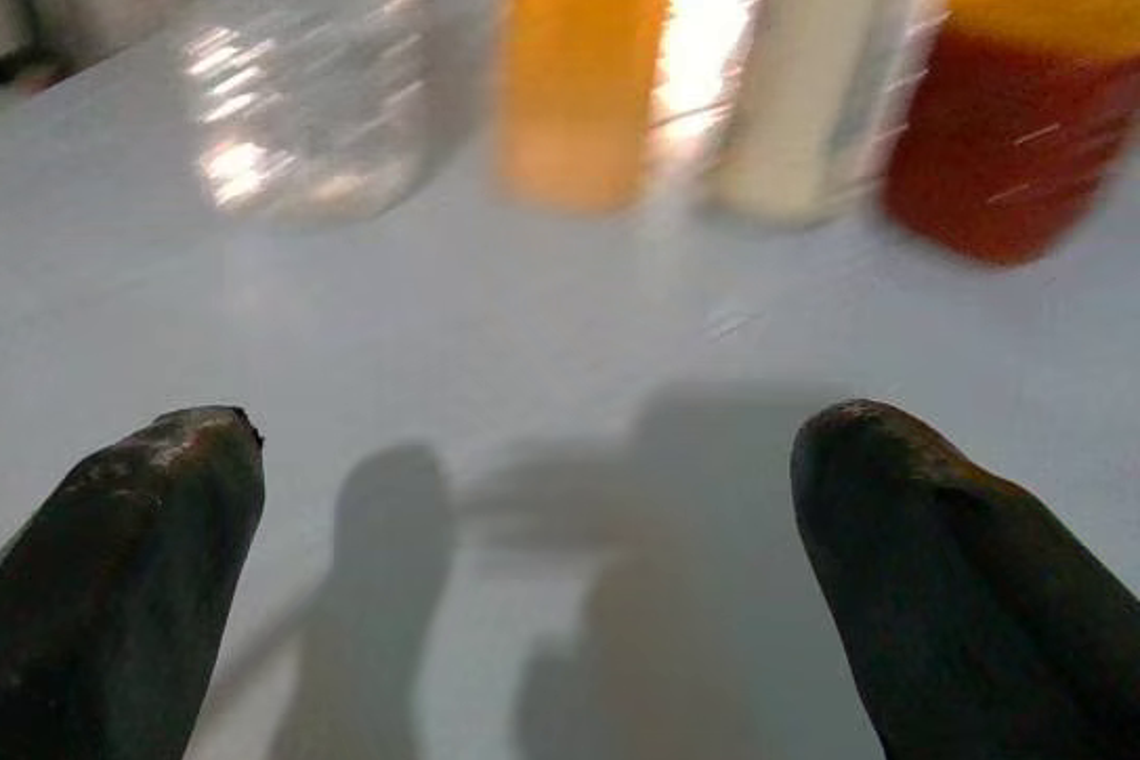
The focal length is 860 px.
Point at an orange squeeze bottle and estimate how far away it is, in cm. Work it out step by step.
Position in the image: (584, 55)
Opposite edges: (501, 52), (662, 61)
Apparent size = √((662 - 501)² + (61 - 52)²) = 161 px
Physical size ≈ 4.3 cm
Distance = focal length × physical size / apparent size = 860 × 4.3 / 161 = 23.0 cm
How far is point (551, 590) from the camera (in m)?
0.148
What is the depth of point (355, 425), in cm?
18.0
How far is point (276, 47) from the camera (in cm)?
20.5
